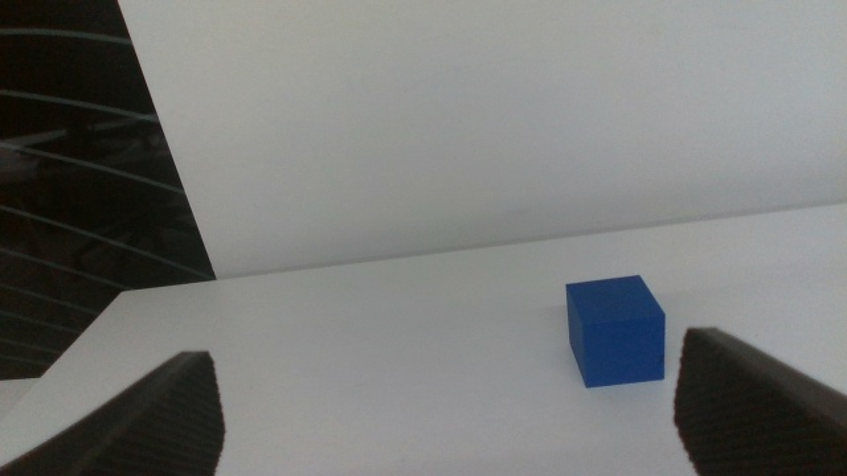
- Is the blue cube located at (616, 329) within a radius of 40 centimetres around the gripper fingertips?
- Yes
